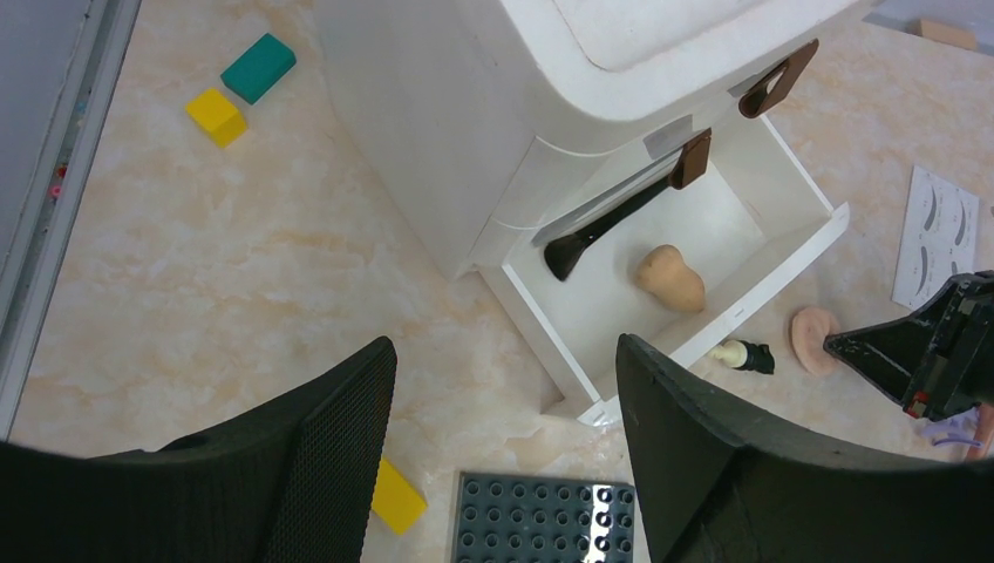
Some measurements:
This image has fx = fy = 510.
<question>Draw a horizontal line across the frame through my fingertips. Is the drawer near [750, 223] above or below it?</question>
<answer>Above</answer>
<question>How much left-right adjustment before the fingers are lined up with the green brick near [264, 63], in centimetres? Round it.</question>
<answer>18 centimetres to the left</answer>
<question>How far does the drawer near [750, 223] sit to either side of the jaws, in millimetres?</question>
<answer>211 millimetres to the right</answer>
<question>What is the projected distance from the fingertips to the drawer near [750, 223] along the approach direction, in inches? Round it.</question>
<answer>9 inches</answer>
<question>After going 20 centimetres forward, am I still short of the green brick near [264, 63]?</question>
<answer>Yep</answer>
